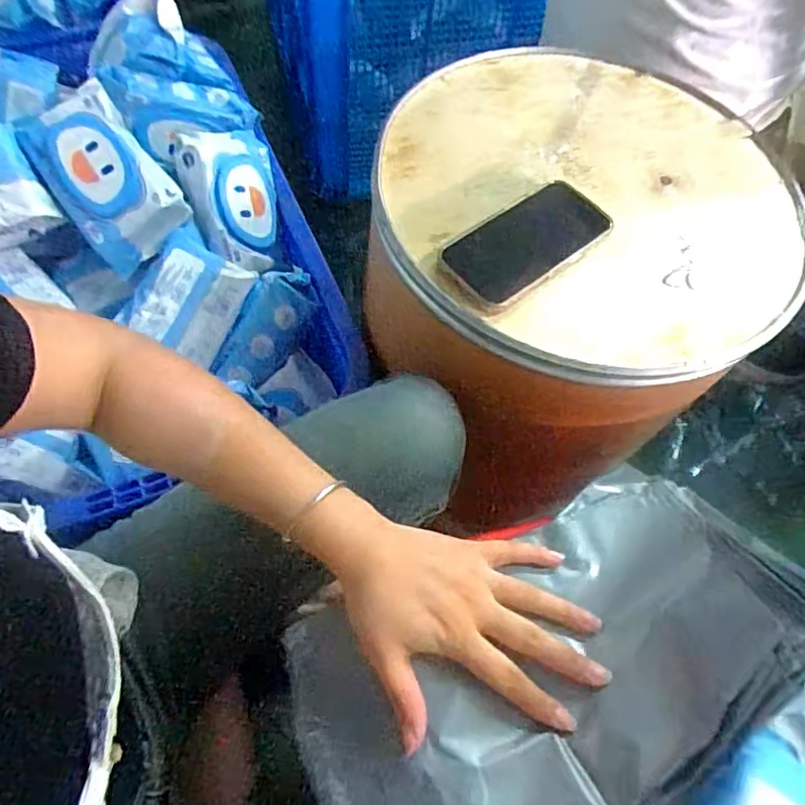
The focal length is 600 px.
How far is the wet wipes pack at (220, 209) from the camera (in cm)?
72.4
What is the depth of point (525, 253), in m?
0.500
